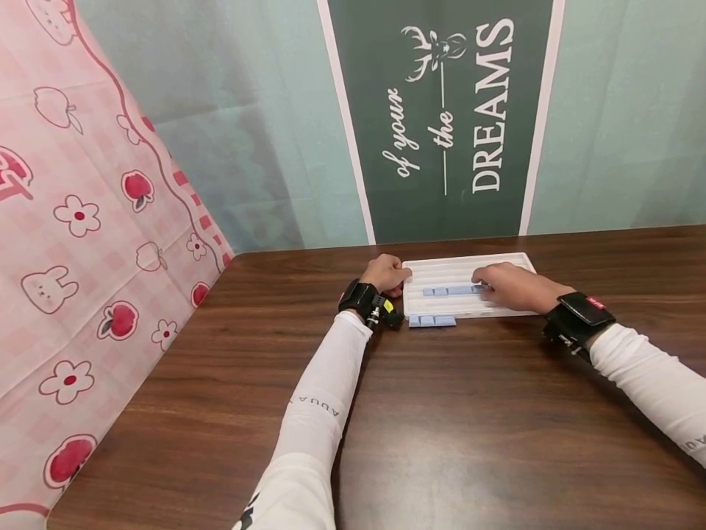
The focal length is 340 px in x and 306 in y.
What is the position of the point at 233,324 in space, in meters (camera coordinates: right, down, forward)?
(-0.221, 0.122, 0.629)

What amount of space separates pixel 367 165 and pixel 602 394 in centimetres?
53.0

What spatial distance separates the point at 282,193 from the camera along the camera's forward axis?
70.8 centimetres

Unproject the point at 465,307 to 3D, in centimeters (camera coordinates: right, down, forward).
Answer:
(18.3, 7.8, 55.2)

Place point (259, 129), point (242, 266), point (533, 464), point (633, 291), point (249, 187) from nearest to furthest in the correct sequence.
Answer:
1. point (533, 464)
2. point (633, 291)
3. point (259, 129)
4. point (249, 187)
5. point (242, 266)

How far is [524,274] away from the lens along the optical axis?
1.547 ft

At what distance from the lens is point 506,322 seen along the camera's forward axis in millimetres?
525

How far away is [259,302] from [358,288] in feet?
0.80

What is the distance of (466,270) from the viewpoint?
618 millimetres

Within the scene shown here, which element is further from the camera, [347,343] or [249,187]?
[249,187]

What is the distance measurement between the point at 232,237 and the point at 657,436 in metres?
0.80

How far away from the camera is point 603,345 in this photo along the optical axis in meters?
0.38

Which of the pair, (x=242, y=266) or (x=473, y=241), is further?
(x=242, y=266)

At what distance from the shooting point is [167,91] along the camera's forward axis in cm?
56.4

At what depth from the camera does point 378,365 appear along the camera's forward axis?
0.50 metres

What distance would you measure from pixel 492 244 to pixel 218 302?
574mm

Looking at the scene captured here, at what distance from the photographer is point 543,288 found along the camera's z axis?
44.4cm

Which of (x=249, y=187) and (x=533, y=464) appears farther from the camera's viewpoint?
(x=249, y=187)

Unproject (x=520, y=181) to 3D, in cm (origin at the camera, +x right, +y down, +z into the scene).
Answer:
(30.9, -17.1, 62.6)

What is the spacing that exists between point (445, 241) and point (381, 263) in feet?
0.65

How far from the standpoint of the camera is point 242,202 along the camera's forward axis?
73.1 cm

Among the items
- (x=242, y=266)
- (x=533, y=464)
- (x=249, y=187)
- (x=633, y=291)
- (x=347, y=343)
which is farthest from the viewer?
(x=242, y=266)

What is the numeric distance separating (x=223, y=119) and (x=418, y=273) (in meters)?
0.47
